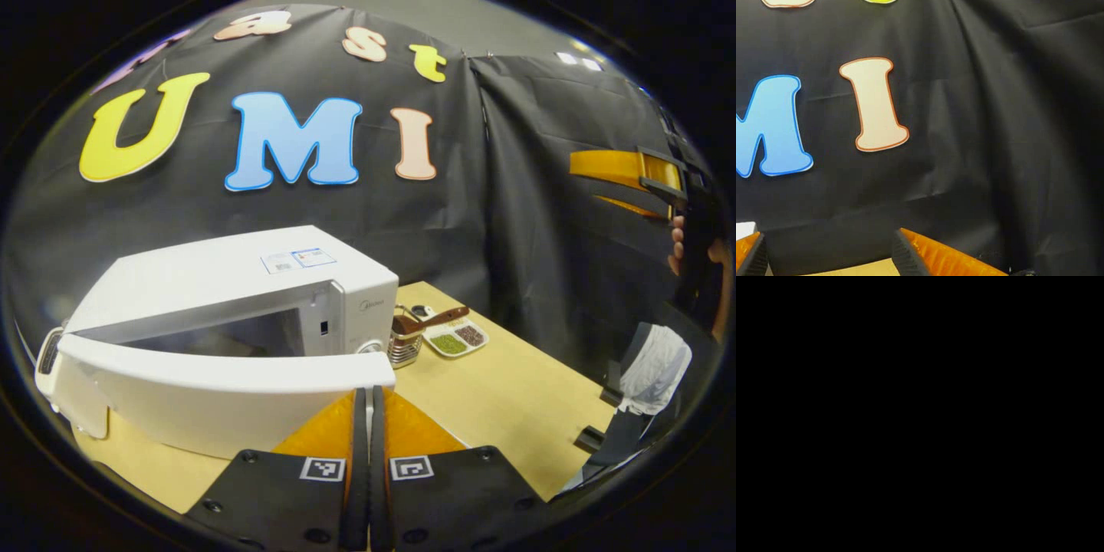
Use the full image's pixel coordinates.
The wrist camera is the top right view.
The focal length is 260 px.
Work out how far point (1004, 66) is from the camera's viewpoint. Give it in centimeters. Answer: 74.6 cm
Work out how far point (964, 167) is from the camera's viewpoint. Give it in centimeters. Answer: 82.1 cm
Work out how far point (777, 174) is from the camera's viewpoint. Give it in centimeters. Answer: 58.4 cm
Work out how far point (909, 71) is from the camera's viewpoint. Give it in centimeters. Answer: 78.2 cm
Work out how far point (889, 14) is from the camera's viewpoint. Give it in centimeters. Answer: 75.7 cm
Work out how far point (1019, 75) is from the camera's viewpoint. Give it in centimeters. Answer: 72.0 cm
